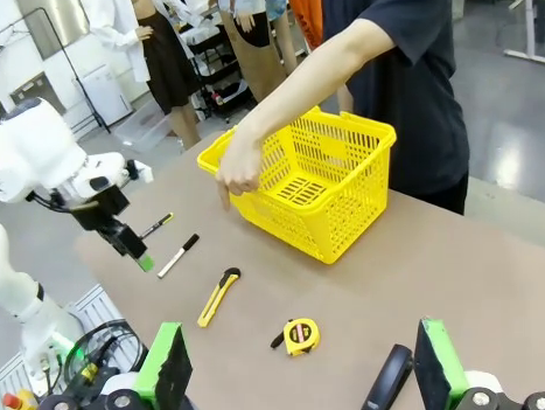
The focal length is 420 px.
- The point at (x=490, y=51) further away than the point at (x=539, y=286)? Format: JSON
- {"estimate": true}
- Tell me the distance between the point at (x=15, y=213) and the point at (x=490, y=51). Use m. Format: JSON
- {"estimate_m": 4.53}
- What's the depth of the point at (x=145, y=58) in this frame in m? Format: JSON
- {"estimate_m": 2.30}
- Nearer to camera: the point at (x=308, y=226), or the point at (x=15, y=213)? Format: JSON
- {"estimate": "point at (x=308, y=226)"}
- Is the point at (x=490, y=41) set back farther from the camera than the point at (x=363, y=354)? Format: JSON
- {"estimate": true}
